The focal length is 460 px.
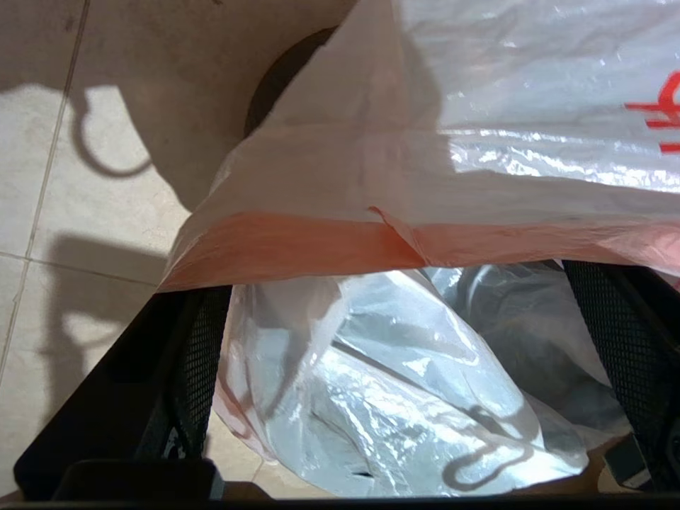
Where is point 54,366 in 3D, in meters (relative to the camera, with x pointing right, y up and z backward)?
(-0.279, -0.109, -0.455)

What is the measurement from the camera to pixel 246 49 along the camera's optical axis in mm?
371

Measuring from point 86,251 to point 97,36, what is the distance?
0.177 metres

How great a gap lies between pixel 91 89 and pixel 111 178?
70 mm

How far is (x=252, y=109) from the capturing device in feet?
1.297

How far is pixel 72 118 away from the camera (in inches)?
14.10

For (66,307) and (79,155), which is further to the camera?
(66,307)

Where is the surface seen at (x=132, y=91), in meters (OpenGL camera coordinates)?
(-0.160, 0.126, -0.361)

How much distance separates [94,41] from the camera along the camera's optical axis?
339 millimetres

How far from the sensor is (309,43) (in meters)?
0.385

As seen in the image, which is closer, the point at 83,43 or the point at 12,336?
the point at 83,43

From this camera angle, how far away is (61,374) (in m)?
0.461

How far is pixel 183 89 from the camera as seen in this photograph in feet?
1.216

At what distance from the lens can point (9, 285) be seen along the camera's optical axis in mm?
405

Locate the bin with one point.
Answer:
(278, 86)

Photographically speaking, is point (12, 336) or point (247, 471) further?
point (247, 471)

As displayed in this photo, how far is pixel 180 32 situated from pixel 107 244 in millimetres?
189

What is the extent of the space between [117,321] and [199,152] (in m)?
0.188
